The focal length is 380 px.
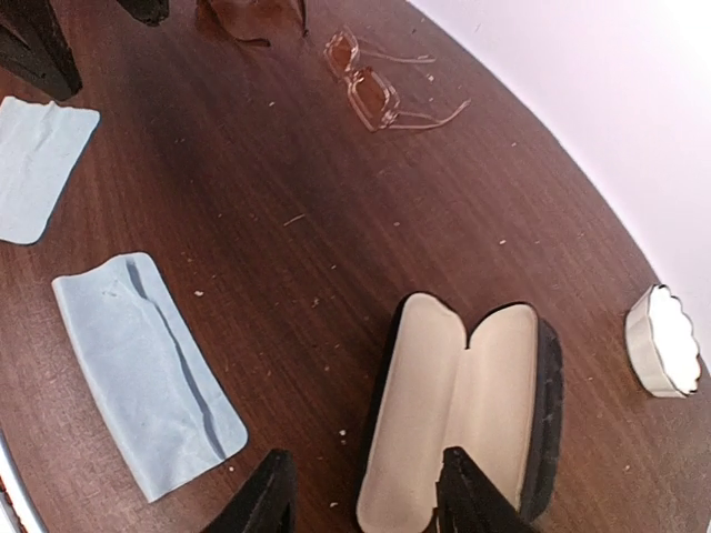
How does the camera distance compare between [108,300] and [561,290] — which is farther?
[561,290]

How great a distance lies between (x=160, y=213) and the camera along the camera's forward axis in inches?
9.13

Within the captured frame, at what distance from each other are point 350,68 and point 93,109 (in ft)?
0.835

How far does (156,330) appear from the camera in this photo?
197mm

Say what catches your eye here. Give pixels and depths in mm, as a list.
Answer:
- case (461,412): 224 mm

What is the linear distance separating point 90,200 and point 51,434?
157mm

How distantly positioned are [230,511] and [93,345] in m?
0.173

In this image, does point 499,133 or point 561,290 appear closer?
point 561,290

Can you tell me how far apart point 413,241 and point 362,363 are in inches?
4.41

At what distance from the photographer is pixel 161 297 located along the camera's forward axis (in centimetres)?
20.7

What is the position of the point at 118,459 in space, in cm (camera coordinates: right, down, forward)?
(-13.1, 10.5, 15.5)

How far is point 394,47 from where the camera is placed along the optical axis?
46.3cm

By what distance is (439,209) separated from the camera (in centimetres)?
32.9

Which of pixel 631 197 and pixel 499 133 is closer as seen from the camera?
pixel 499 133

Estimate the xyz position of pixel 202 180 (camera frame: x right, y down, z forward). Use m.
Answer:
(-0.117, -0.061, 0.257)

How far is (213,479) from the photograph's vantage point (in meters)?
0.171

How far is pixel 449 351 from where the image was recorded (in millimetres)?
242

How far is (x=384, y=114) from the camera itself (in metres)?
0.339
